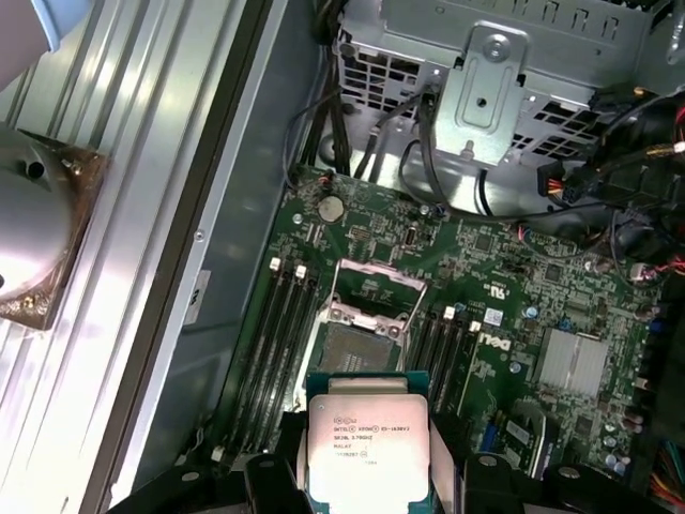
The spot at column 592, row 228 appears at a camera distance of 33.0 cm.
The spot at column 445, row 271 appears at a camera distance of 33.0 cm.
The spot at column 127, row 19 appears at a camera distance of 38.5 cm.
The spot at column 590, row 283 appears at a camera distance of 32.8 cm.
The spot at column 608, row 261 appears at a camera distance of 32.5 cm.
